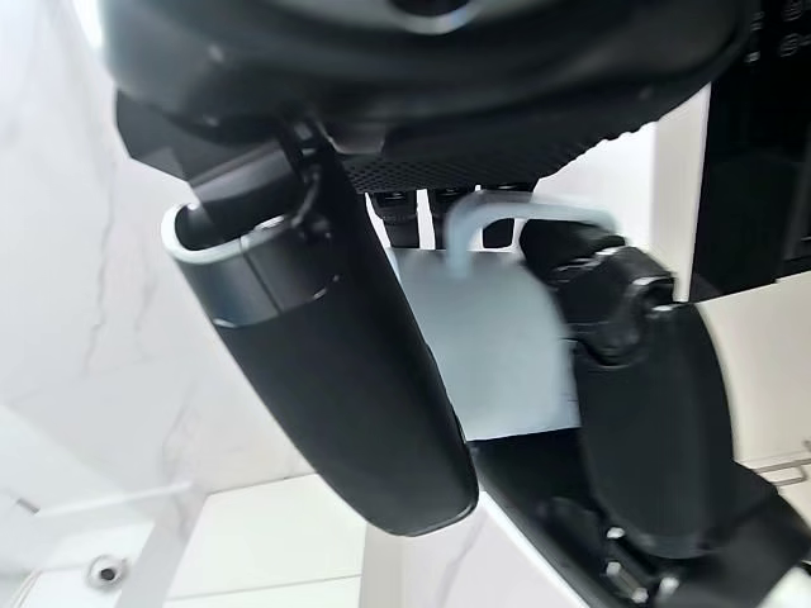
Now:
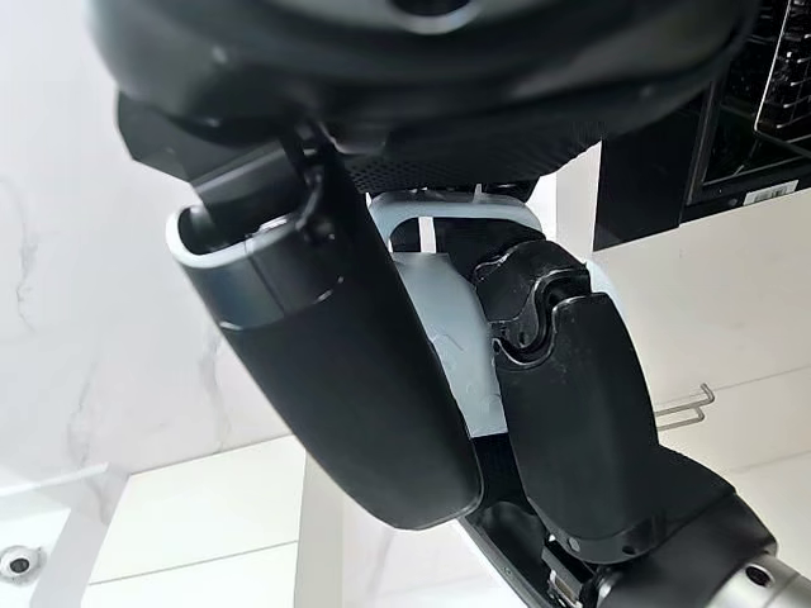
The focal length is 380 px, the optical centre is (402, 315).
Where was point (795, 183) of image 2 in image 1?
out of view
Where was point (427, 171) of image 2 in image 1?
on the gripper
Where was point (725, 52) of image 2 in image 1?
on the gripper
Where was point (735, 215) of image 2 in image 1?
out of view
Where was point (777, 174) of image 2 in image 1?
out of view
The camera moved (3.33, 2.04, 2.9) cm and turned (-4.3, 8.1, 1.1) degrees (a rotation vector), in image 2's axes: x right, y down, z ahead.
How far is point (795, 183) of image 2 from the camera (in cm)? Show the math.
Match in image 1: out of view, so can't triangulate
Depth ≈ 38.3 cm
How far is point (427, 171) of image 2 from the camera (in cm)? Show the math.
Match in image 1: it moves with the camera, so can't triangulate
Depth ≈ 6.9 cm
